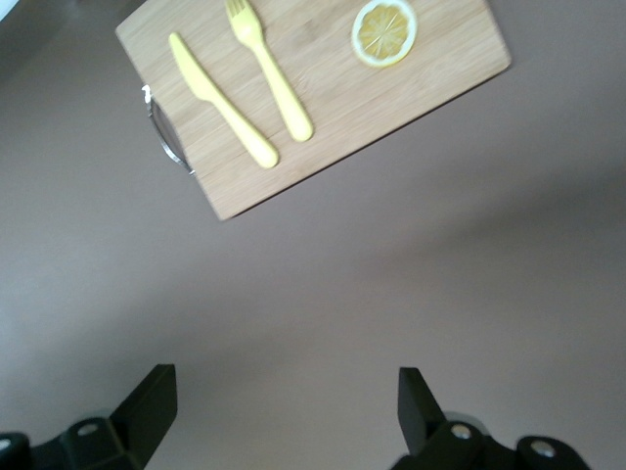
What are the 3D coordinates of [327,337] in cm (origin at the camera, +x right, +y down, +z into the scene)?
(1.4, 12.2, 46.0)

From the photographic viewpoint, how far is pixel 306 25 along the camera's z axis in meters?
0.36

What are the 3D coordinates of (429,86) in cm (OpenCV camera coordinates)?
(10.7, -14.1, 35.4)

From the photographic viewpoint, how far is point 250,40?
1.227 feet

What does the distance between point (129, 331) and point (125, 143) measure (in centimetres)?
25.9

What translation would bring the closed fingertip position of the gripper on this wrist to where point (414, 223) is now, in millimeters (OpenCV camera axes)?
(116, -73, 238)

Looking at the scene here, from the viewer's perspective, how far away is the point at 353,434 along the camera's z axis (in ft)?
1.60

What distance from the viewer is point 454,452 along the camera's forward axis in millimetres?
95

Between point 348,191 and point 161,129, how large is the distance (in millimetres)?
230

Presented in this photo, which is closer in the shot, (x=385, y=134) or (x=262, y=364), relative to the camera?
(x=385, y=134)

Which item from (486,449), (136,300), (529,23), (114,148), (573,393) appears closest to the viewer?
(486,449)

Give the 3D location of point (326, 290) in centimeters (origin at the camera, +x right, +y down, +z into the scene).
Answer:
(1.3, 6.3, 44.4)

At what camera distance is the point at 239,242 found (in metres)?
0.46

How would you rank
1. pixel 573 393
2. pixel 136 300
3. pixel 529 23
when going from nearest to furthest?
1. pixel 529 23
2. pixel 573 393
3. pixel 136 300

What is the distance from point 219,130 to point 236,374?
1.031 feet

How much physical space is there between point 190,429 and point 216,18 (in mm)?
539

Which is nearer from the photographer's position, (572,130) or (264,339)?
(572,130)

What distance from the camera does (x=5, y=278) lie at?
56.2 centimetres

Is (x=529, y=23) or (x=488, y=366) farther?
(x=488, y=366)

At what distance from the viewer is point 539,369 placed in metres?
0.41

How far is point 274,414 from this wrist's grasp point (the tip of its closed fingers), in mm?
391

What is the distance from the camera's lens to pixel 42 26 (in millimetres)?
445

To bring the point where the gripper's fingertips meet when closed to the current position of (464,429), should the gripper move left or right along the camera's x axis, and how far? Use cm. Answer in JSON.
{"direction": "right", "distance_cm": 5.2}

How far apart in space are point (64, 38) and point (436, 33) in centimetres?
42.2

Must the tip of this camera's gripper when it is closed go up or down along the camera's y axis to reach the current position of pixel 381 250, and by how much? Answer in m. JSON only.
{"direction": "up", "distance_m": 0.045}

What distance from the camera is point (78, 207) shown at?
497 millimetres

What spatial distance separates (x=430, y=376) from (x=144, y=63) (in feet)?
1.58
